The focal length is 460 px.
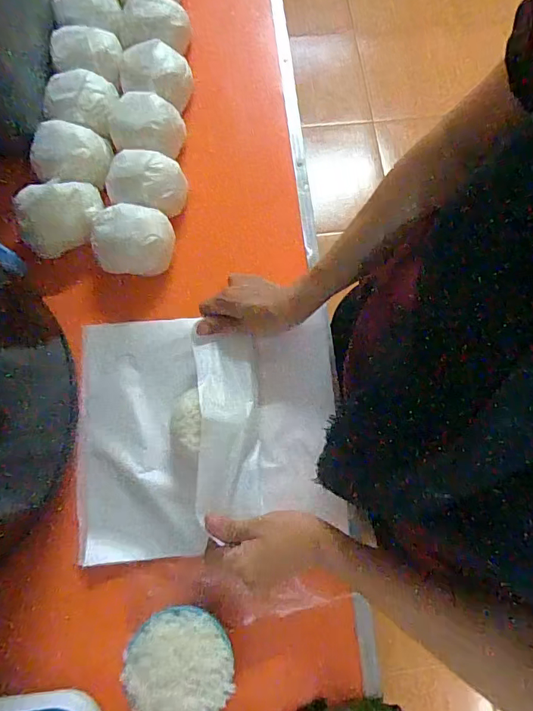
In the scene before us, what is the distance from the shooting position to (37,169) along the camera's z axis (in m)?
0.517

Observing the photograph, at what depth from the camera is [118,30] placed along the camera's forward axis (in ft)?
1.893

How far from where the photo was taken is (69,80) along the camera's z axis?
0.546 meters

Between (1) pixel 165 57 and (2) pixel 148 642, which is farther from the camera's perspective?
(1) pixel 165 57

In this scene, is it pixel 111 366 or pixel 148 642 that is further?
pixel 111 366

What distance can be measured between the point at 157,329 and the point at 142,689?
0.329 m

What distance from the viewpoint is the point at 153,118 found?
531mm

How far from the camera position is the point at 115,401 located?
19.72 inches

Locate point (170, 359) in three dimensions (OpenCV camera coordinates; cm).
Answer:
(-10.6, 0.4, 51.7)

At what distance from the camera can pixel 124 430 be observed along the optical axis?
49.4 cm

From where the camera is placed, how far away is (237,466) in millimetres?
467

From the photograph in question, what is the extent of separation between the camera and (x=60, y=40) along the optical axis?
0.565m

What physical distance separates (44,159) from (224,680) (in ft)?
1.794

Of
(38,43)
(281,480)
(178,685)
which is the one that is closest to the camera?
(178,685)

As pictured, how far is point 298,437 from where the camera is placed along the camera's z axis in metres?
0.489

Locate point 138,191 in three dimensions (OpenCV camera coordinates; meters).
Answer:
(-0.144, -0.186, 0.518)

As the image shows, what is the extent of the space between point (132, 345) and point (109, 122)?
0.266m

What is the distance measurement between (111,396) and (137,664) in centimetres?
24.4

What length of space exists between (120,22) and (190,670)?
2.371 feet

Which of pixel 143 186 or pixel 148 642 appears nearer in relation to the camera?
pixel 148 642

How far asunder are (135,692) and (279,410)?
0.270m

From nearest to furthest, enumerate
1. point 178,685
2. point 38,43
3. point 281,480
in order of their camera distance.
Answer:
1. point 178,685
2. point 281,480
3. point 38,43

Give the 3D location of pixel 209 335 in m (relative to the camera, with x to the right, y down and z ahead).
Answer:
(-0.060, -0.021, 0.485)
